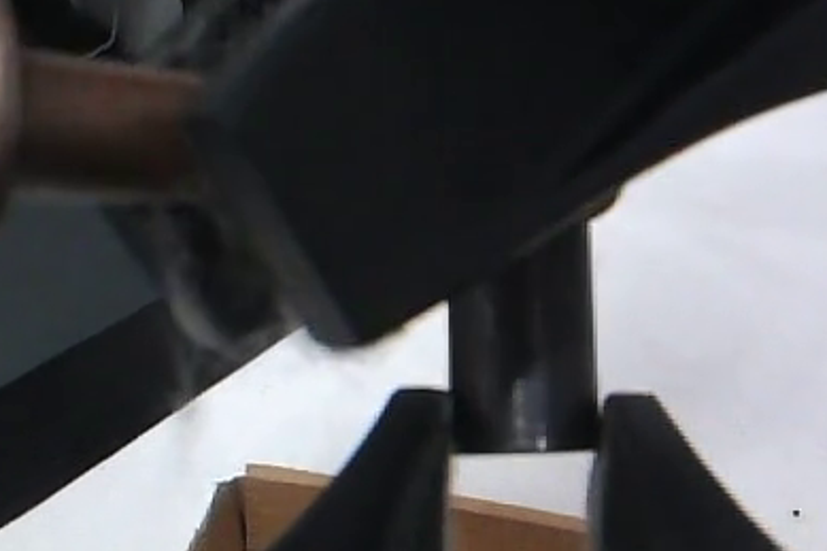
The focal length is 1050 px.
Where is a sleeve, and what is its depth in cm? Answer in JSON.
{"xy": [517, 328], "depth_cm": 11.3}
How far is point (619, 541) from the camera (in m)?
0.101
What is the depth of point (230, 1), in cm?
7.9
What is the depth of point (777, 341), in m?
0.485
